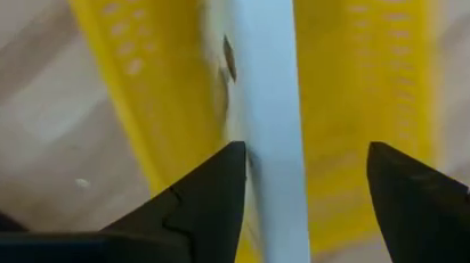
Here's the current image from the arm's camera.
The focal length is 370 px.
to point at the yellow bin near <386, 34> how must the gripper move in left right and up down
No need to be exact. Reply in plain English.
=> Go 42 millimetres right and 22 millimetres up.
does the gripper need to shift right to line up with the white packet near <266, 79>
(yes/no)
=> No
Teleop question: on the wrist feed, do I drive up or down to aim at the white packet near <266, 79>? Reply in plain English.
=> Move up in the image.
